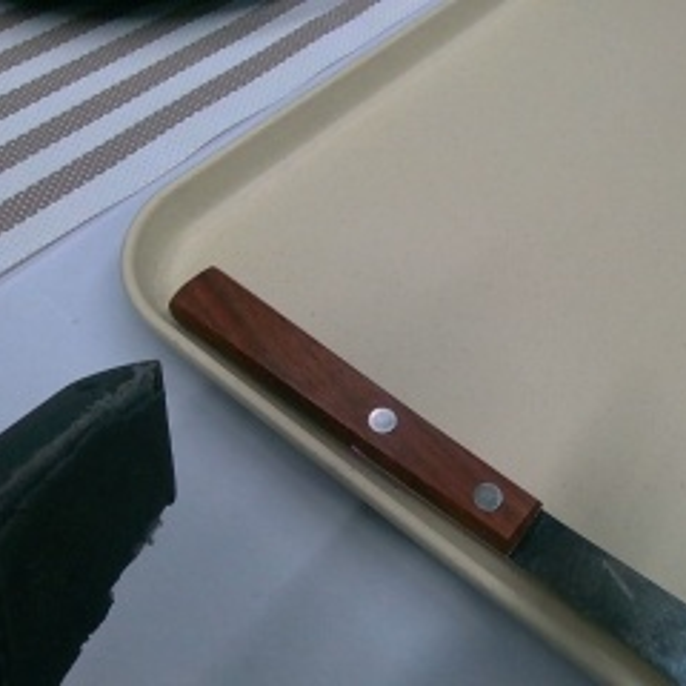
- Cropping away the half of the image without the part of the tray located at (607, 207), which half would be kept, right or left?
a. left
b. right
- b
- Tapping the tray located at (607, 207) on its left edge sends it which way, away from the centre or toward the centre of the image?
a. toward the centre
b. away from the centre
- b
